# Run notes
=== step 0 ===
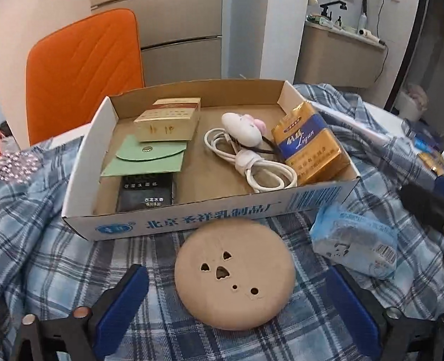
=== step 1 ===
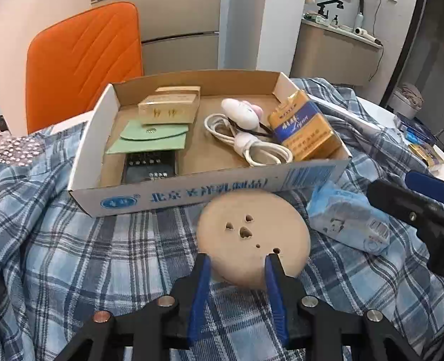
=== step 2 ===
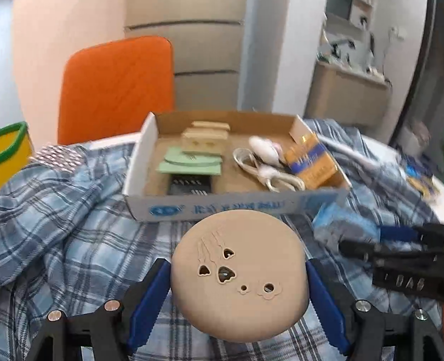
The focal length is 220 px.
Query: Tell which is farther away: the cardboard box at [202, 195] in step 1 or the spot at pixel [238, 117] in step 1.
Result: the spot at pixel [238, 117] in step 1
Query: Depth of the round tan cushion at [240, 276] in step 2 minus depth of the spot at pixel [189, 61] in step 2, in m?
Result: -0.775 meters
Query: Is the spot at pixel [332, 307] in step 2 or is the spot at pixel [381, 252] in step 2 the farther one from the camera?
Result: the spot at pixel [381, 252] in step 2
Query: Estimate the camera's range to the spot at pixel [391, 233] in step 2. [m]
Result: 0.175 meters
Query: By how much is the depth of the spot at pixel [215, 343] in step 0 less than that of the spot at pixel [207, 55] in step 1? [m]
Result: 0.779 meters
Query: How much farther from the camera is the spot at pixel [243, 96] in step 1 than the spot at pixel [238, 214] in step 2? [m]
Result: 0.179 meters
